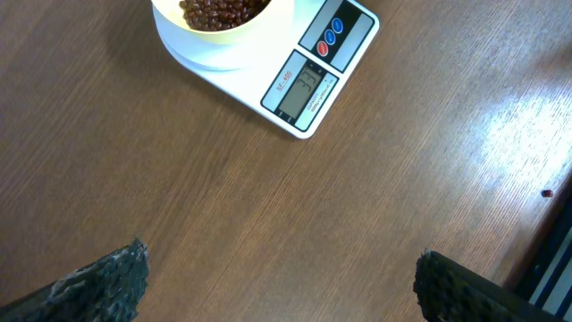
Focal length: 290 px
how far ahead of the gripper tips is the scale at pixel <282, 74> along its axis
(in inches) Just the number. 9.1
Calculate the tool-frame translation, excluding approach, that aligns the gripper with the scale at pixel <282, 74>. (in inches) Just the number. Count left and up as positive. 0.1, 0.9
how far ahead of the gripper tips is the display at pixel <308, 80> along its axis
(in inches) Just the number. 9.1
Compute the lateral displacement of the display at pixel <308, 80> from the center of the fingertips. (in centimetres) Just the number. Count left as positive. -2.3
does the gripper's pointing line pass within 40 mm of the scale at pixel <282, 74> Yes
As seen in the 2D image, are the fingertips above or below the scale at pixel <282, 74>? Below
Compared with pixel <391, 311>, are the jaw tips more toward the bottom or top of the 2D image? Top
